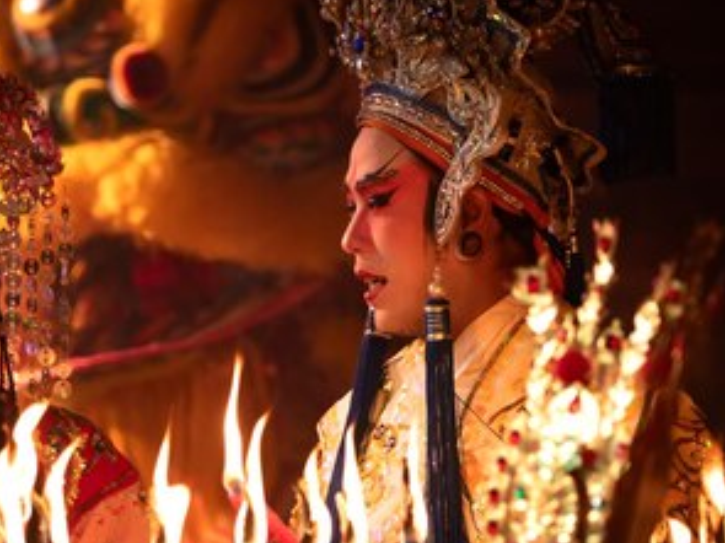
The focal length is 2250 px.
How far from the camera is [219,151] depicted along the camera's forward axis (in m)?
4.41

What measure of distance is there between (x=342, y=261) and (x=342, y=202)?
0.38 feet

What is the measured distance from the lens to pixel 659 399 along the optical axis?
6.90ft

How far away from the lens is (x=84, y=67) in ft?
14.5

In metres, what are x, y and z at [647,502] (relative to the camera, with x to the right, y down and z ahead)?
(0.26, 0.21, 2.04)

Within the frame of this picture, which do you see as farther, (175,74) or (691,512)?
(175,74)

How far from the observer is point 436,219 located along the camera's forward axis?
321cm

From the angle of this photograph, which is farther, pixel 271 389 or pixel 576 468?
pixel 271 389

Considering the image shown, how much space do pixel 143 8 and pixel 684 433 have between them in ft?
5.73

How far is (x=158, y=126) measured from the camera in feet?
14.5

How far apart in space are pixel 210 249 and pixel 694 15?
1.04 meters

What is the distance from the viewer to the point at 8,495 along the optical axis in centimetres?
240

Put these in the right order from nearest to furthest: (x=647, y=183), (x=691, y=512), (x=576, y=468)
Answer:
(x=576, y=468)
(x=691, y=512)
(x=647, y=183)

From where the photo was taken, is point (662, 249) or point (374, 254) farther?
point (662, 249)

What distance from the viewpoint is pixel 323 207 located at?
4.41m

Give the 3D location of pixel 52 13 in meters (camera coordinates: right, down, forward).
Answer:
(-0.61, -0.51, 4.42)

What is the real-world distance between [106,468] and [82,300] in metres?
1.20

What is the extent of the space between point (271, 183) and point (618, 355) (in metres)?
2.36

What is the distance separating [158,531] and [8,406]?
547mm

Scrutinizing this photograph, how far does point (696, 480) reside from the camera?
306 centimetres

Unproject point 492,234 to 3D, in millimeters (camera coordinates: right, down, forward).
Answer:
(187, -53, 3232)

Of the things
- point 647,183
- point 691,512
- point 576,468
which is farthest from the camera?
point 647,183

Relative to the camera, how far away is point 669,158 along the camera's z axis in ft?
10.8
